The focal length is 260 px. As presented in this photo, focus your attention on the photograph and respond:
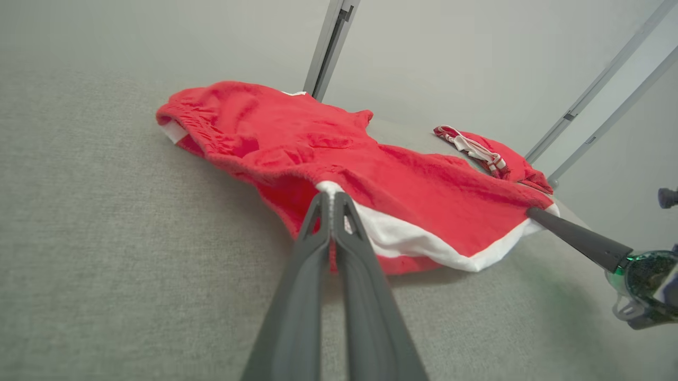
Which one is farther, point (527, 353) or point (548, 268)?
point (548, 268)

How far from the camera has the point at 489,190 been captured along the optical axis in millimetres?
276

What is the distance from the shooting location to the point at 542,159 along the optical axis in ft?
3.74

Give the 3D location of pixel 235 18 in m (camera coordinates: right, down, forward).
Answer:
(-0.218, -0.357, 0.551)

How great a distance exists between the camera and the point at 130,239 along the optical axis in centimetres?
14.9

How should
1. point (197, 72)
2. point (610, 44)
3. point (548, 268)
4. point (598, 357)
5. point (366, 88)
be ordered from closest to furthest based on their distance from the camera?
point (598, 357) → point (548, 268) → point (197, 72) → point (366, 88) → point (610, 44)

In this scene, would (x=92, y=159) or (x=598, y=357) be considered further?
(x=598, y=357)

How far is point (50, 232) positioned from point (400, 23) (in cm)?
74.9

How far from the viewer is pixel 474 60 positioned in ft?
2.58

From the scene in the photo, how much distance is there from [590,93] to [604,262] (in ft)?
3.83

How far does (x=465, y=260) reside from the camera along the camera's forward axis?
200mm

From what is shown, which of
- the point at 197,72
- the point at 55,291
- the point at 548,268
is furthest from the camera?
the point at 197,72

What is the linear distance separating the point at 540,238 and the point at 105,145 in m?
0.48

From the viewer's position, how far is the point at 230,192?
0.656ft

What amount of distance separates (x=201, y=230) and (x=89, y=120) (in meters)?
0.15

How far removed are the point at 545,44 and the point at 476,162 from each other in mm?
684

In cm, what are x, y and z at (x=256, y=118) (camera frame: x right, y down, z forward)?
(-7.1, -5.7, 22.7)

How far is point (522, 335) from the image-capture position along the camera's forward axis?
0.21 m

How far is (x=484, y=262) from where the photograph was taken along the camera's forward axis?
223 millimetres

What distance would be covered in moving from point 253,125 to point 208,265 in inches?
4.54

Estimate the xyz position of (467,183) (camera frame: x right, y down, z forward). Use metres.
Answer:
(0.142, -0.001, 0.282)

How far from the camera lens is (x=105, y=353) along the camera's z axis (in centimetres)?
11.2

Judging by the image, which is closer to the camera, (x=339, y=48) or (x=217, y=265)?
(x=217, y=265)
